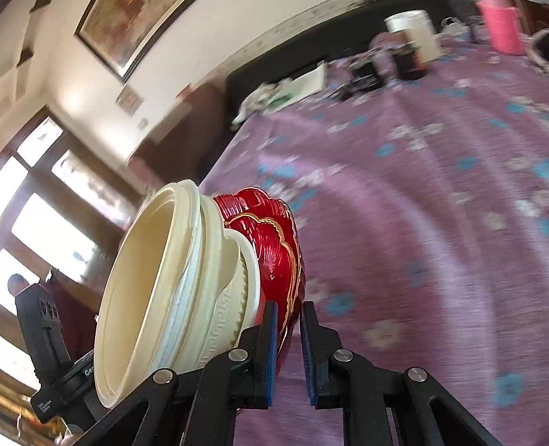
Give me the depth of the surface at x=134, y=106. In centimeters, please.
~207 cm
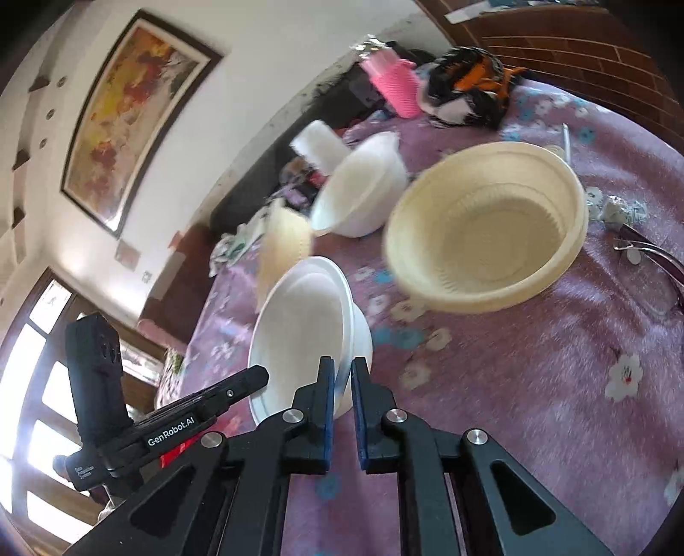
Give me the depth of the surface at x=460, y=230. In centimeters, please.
~20 cm
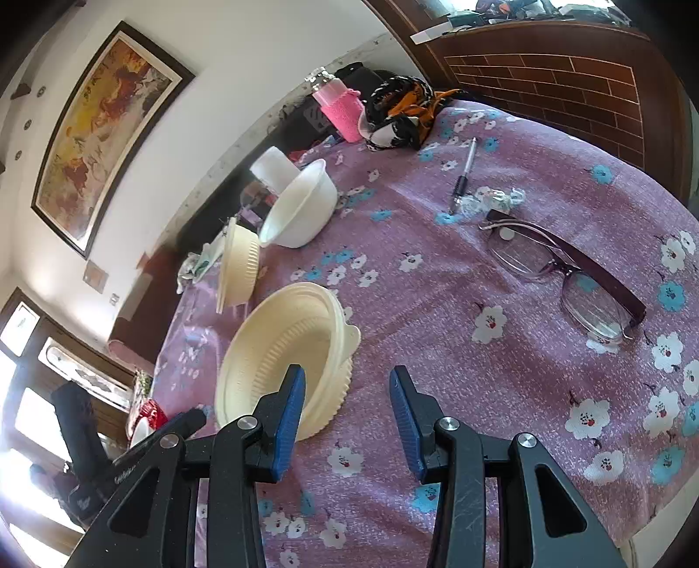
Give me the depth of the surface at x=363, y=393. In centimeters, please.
~19 cm
